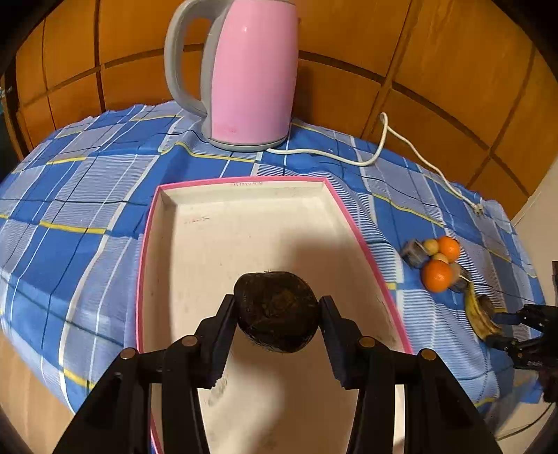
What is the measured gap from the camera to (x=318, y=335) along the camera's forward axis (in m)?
0.16

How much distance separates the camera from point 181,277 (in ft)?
0.55

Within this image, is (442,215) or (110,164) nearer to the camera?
(110,164)

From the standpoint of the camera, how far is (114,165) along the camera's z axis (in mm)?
246

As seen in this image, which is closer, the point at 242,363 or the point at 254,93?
the point at 242,363

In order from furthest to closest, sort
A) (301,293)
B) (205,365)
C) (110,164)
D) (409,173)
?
(409,173) > (110,164) > (301,293) > (205,365)

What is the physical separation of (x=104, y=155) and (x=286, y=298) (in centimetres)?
38.3

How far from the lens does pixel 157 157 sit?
0.26 m

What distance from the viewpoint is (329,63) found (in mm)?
309

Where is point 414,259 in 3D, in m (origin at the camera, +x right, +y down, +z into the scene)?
(0.152, 0.018, 0.203)

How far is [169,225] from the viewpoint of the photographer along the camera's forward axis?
0.19 meters

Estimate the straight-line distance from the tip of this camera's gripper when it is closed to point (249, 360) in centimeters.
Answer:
5.3

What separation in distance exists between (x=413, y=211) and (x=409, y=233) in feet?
0.20

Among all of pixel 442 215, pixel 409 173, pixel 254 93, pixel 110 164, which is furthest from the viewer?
pixel 409 173

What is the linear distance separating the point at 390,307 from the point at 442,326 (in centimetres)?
7.8

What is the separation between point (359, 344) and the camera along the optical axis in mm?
72

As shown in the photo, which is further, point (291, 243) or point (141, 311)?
point (291, 243)

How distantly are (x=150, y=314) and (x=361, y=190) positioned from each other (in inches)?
11.54

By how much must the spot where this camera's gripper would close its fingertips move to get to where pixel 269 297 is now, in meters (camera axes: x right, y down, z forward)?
(-0.004, -0.007, -0.021)

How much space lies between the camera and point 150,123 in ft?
1.09

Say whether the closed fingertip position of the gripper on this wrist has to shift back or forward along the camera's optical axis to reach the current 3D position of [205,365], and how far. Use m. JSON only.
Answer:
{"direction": "back", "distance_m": 0.065}

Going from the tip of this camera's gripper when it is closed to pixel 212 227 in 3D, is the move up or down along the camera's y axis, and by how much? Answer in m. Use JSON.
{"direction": "up", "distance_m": 0.050}

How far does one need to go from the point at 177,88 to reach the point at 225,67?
6.5 cm

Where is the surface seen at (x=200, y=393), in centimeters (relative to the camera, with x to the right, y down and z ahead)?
(-5.4, 10.5, 11.6)

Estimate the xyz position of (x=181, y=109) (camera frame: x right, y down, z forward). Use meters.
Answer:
(-0.210, -0.291, 0.366)

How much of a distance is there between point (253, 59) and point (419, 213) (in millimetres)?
333

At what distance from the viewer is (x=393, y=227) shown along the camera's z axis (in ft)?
0.84
